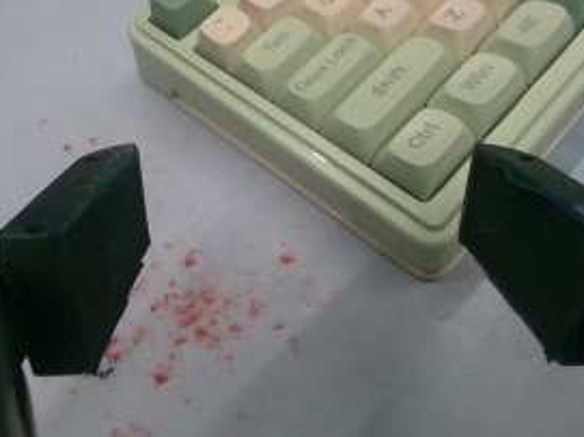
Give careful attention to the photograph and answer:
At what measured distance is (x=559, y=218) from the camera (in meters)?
0.08

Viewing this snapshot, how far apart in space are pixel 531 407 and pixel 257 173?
0.343 feet

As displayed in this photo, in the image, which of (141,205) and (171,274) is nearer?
(141,205)

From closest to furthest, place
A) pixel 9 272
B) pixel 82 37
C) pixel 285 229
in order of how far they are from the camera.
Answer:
pixel 9 272 → pixel 285 229 → pixel 82 37

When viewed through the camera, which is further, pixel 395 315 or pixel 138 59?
pixel 138 59

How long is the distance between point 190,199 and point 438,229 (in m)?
0.09

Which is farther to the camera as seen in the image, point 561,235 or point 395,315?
point 395,315

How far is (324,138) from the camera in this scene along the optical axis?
133 millimetres

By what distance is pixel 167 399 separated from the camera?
13.3 centimetres

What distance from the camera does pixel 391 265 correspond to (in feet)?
0.45

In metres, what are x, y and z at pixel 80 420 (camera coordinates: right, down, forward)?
(-0.061, 0.059, 0.135)

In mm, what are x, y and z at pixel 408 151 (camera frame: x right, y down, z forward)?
(29, -17, 119)

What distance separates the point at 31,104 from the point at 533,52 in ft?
0.66

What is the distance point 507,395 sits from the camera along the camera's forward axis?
0.379 feet

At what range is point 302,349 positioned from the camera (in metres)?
0.13

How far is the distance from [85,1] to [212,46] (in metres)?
0.14

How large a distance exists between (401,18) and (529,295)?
3.61 inches

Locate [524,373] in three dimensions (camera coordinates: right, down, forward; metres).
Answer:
(0.057, 0.038, 0.117)

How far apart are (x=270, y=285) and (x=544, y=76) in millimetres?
97

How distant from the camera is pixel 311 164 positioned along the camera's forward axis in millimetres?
133

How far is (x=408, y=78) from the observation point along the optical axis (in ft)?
0.42

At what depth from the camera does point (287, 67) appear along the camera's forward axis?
0.465ft

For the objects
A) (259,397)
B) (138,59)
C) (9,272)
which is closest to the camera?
(9,272)
